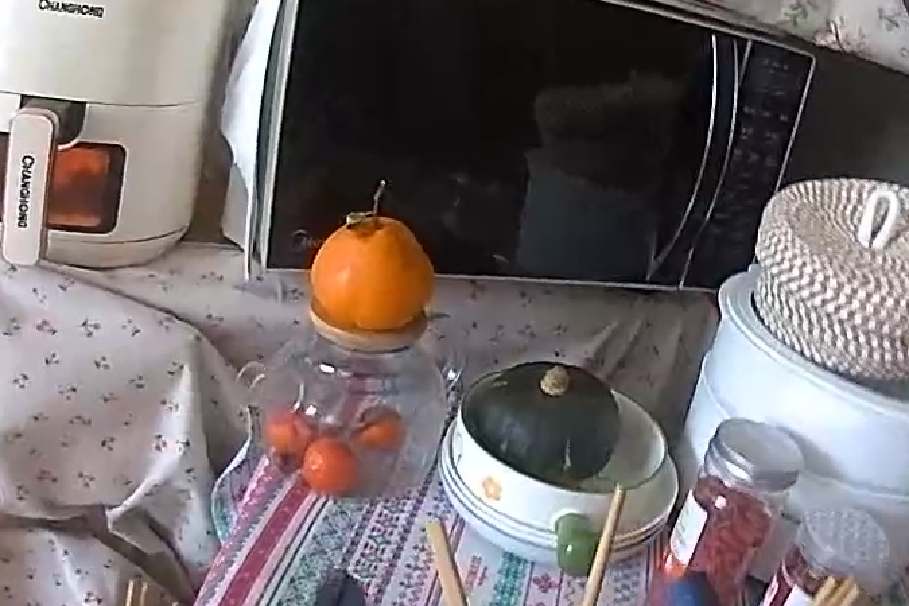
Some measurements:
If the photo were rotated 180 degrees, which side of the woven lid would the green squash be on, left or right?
Right.
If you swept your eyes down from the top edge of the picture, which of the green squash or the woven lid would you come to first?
The woven lid.
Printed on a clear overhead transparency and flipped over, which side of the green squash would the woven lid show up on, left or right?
Left.
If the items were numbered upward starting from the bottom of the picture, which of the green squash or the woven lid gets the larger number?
The woven lid.
